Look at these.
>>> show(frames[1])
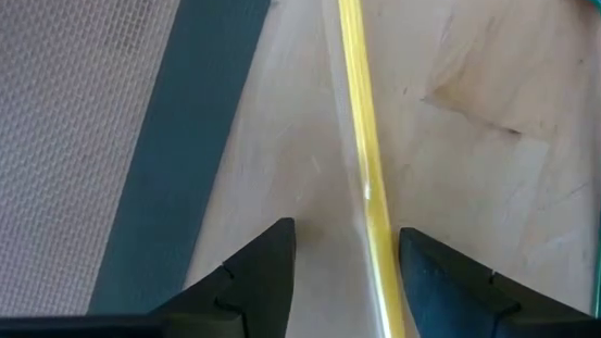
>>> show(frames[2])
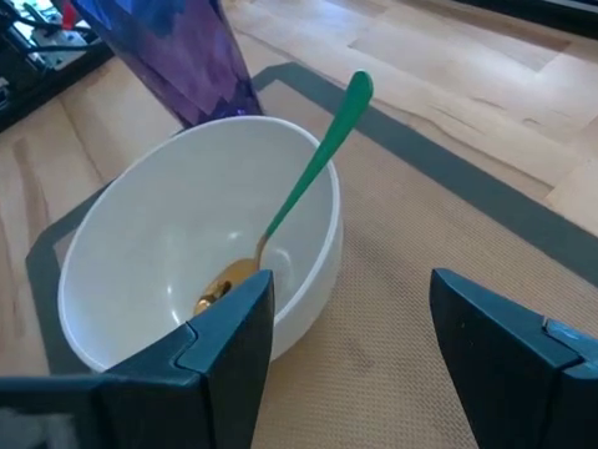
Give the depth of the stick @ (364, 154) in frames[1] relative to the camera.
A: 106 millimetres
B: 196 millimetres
A
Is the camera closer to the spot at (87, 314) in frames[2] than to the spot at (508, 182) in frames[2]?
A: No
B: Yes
B
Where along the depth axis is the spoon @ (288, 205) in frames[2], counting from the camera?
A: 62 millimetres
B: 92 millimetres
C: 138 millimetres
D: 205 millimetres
D
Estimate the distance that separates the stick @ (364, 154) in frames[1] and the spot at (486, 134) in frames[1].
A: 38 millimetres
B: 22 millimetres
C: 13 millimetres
A
